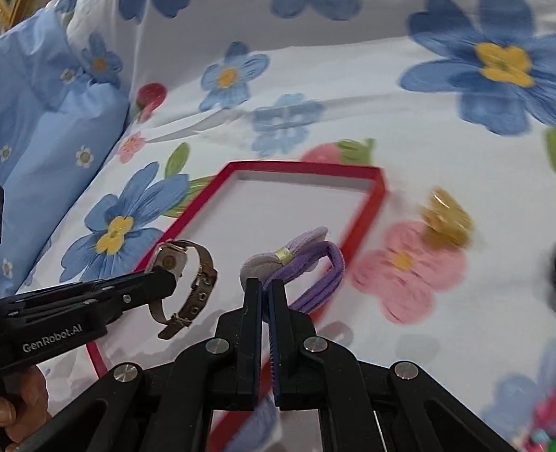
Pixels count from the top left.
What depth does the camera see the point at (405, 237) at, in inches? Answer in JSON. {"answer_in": 8.3}
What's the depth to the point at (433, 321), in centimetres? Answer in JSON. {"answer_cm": 16.3}
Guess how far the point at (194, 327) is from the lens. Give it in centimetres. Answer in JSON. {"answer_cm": 24.8}
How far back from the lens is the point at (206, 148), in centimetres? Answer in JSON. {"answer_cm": 43.7}
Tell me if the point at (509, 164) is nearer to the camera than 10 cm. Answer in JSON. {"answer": false}
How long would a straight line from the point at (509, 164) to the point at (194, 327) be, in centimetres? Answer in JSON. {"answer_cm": 31.0}
